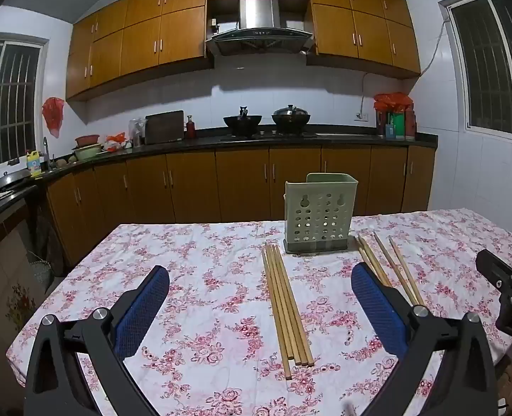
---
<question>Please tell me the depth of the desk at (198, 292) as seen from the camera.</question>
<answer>Around 0.32 metres.</answer>
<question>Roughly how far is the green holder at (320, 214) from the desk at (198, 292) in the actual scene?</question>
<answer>Straight line: 0.25 metres.</answer>
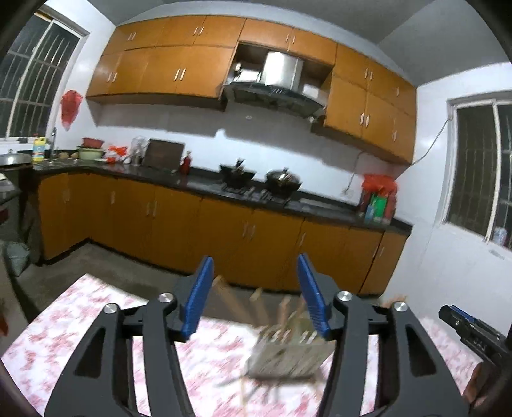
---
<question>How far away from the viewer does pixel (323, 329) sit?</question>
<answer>It's roughly 0.07 metres from the lens.</answer>
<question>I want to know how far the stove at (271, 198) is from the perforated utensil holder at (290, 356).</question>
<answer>1.33 metres</answer>
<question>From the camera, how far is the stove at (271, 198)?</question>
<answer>Looks like 1.54 metres.</answer>
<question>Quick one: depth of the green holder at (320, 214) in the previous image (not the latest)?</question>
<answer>That's 0.39 metres.</answer>
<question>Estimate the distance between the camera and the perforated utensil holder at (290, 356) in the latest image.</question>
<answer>The depth is 0.25 metres.</answer>
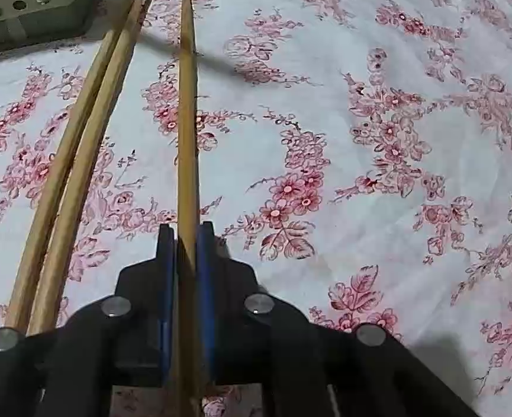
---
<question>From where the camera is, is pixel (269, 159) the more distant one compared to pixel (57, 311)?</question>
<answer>Yep</answer>
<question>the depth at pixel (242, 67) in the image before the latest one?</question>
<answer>Estimated at 1.67 metres.</answer>
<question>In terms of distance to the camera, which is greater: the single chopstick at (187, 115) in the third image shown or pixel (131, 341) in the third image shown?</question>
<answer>The single chopstick at (187, 115) in the third image shown sits farther back.</answer>
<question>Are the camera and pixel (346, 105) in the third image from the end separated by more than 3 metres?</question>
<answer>Nope</answer>
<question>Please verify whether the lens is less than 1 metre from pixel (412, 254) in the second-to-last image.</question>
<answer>Nope</answer>
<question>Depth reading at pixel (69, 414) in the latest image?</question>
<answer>The depth is 0.05 metres.</answer>
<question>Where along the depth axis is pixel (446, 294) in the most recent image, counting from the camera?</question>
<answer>Looks like 0.13 metres.</answer>
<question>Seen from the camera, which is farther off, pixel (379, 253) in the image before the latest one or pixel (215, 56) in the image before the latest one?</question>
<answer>My answer is pixel (379, 253) in the image before the latest one.</answer>
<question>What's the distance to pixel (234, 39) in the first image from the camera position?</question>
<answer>Roughly 1.32 metres from the viewpoint.</answer>
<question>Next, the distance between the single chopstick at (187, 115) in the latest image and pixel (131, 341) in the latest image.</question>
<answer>About 0.11 metres.</answer>
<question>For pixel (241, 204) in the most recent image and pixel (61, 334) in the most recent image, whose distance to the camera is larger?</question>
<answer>Pixel (241, 204) in the most recent image is the farther one.</answer>
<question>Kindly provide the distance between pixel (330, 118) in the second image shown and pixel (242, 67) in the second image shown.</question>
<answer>Around 1.06 metres, point to point.</answer>
